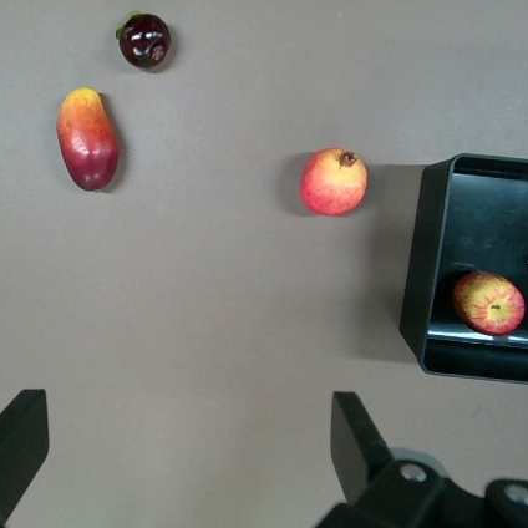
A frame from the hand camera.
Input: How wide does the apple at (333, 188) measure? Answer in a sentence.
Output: The true width of the apple at (333, 188) is 7.3 cm.
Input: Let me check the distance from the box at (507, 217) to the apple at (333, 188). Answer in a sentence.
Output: The direct distance between the box at (507, 217) and the apple at (333, 188) works out to 24.9 cm.
